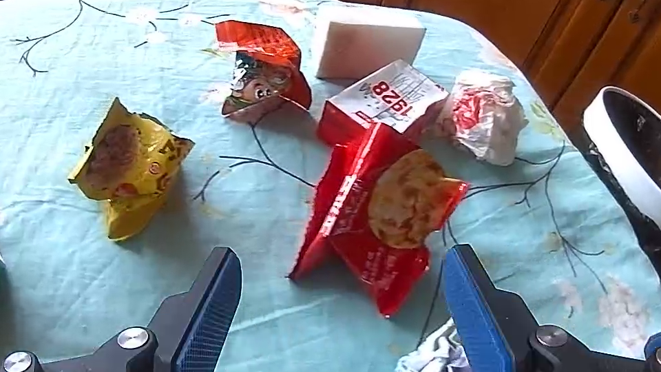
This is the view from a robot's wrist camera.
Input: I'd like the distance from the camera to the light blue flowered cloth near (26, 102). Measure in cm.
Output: ~22.2cm.
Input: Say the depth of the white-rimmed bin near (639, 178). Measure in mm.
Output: ~288mm.
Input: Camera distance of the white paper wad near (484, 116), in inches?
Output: ~10.9in.
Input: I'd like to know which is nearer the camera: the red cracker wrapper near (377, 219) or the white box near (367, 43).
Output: The red cracker wrapper.
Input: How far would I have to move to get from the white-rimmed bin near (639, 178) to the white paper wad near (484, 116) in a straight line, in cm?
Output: ~15.5cm.
